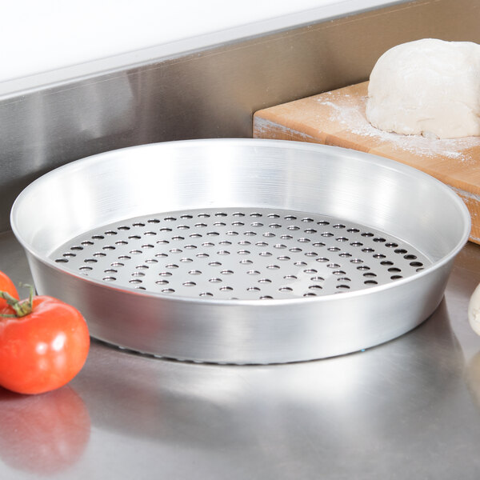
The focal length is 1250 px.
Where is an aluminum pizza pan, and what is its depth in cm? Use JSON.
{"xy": [241, 248], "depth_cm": 94.8}
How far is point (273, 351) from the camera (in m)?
0.789
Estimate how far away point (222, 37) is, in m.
1.103
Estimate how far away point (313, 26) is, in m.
1.154
